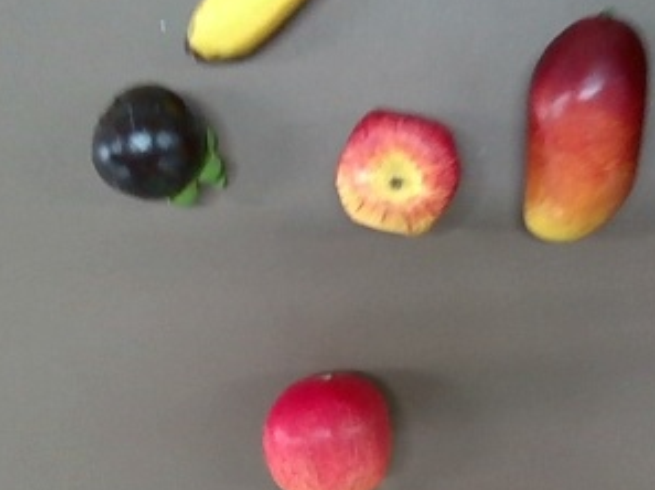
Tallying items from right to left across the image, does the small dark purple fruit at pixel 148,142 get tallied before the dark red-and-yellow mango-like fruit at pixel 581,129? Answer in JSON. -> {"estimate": "no"}
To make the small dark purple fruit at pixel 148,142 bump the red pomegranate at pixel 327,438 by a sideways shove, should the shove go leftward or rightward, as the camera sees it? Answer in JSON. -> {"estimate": "rightward"}
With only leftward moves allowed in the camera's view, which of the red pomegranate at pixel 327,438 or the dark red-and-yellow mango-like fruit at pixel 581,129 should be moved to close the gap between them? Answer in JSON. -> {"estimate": "the dark red-and-yellow mango-like fruit"}
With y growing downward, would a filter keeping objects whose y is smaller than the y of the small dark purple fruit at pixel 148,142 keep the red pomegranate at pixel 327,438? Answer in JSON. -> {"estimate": "no"}
